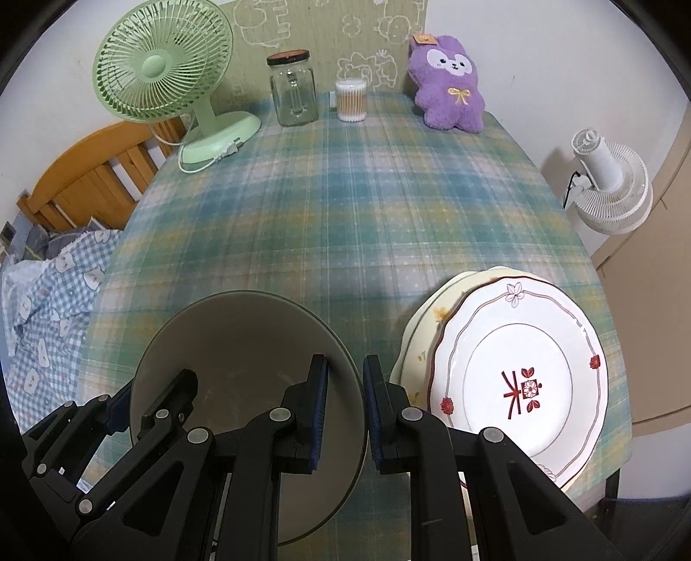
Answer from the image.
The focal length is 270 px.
Input: Between the cream plate at [436, 311] and pixel [296, 254], which is nearer the lens?
Output: cream plate at [436, 311]
Input: Between the white plate at [518, 371] and pixel [337, 107], which is nearer the lens?
Output: white plate at [518, 371]
Input: Between pixel [401, 329] and pixel [302, 232], which is nearer the lens?
Output: pixel [401, 329]
Input: Between pixel [180, 102] and pixel [223, 477], which is nearer the lens?
Output: pixel [223, 477]
Input: quick q: pixel [488, 236] under 20 cm from the cam? (Y/N)
Output: N
Input: How much is the distance from the white plate at [518, 371] to the cream plate at [436, 311], in cm? Just the number.
Output: 8.9
Input: What's the spatial distance between pixel [302, 232] and pixel [488, 236], in cm? Just the number.
Output: 21.0
Input: Please give distance of pixel [223, 477] from pixel [296, 254]. Measure in cm. Just the number.
Output: 22.6
